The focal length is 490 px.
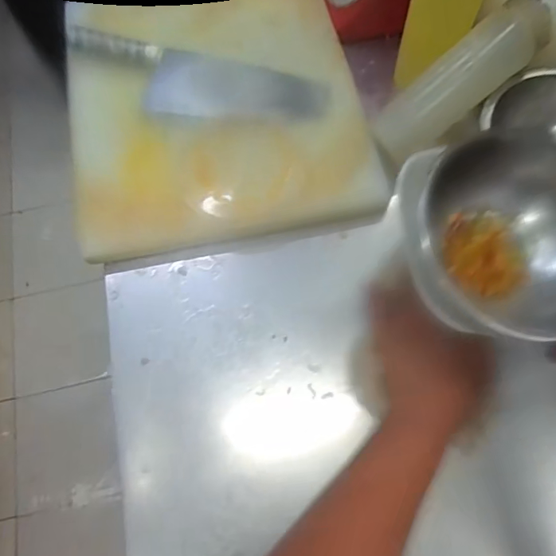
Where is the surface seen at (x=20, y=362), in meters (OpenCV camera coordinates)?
(-0.720, 0.235, 1.365)

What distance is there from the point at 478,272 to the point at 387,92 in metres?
0.321

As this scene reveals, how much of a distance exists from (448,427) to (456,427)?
15mm

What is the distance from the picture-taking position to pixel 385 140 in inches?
20.76

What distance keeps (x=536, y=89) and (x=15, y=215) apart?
143.6cm

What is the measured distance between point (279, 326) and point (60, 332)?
3.763 feet

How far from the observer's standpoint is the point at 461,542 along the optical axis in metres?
0.412

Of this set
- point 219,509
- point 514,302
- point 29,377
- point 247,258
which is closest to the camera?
point 514,302

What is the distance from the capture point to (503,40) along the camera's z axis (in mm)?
475

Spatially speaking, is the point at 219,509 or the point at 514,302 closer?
the point at 514,302

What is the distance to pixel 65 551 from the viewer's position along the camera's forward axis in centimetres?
126.1

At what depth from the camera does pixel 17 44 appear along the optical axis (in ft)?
5.346

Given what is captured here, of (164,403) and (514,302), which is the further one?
(164,403)

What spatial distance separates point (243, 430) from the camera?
0.461 meters

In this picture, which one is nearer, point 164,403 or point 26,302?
point 164,403

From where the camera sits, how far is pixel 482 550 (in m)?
0.412

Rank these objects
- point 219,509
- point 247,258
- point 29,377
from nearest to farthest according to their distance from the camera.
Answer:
point 219,509 < point 247,258 < point 29,377

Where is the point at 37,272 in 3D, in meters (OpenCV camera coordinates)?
(-0.717, -0.015, 1.452)

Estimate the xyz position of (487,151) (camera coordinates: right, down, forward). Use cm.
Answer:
(14.2, -8.6, 33.1)

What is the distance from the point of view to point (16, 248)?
56.95 inches

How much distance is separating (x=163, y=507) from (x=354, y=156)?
0.402 m

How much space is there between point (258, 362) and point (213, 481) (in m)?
0.116

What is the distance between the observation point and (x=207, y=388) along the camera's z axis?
479 millimetres
